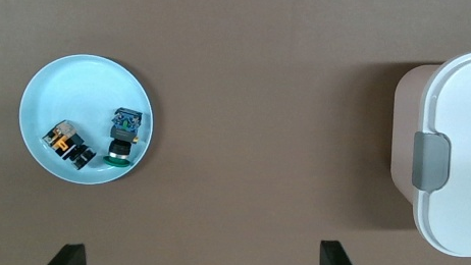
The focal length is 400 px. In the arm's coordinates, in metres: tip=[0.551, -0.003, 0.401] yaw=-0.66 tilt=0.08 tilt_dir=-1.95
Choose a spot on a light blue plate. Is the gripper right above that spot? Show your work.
Light blue plate: at (81, 90)
Where the gripper would land: (217, 98)
Error right in the picture ~ -0.191 m
Error up in the picture ~ 0.016 m
Picture right, in the arm's axes = (cos(yaw), sin(yaw)) = (cos(-0.66), sin(-0.66)) = (0.790, -0.613)
Picture up, in the arm's axes = (-sin(yaw), cos(yaw)) = (0.613, 0.790)
Move = error right * picture right + error up * picture up = -0.191 * (0.790, -0.613) + 0.016 * (0.613, 0.790) = (-0.141, 0.130) m
Target = tip + move = (0.551, -0.003) + (-0.141, 0.130) = (0.410, 0.127) m
Distance to move = sqrt((-0.141)**2 + 0.130**2) = 0.192 m
Lined up (within 0.02 m)? 0.192 >= 0.02, so no
